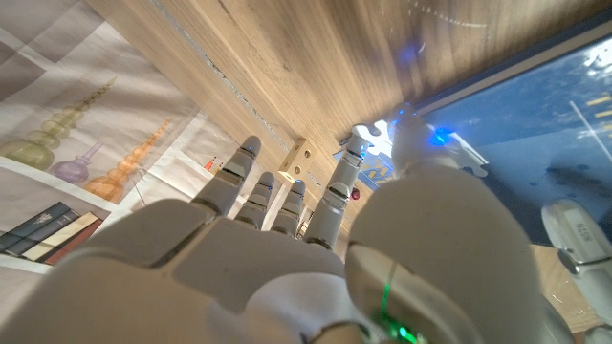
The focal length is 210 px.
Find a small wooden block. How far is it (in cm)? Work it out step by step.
Location: (300, 157)
Edge pixels: (288, 180), (310, 144)
Apparent size = sqrt((310 - 288)**2 + (180 - 144)**2) = 42 px
Physical size ~ 6.2 cm
Depth = focal length * physical size / apparent size = 210 * 6.2 / 42 = 31.0 cm
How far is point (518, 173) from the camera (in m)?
0.14
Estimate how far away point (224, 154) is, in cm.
58.9
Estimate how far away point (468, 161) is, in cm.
15.3
